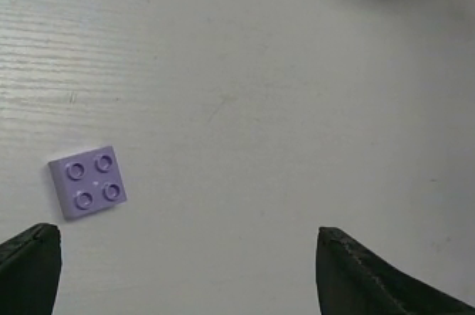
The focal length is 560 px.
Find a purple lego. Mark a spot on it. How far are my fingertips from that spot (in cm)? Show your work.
Where the fingertips would meet: at (185, 238), depth ≈ 14.9 cm
Purple lego: at (88, 178), depth ≈ 29.5 cm
Ahead = object depth - fingertip depth = 29.5 - 14.9 = 14.6 cm
Right of the fingertips ≈ -5.6 cm
Down from the fingertips ≈ -1.5 cm
Total distance = √(ahead² + right² + down²) = √(14.6² + (-5.6)² + (-1.5)²) = 15.7 cm
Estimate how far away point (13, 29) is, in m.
0.297
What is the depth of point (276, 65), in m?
0.381
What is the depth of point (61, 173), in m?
0.289
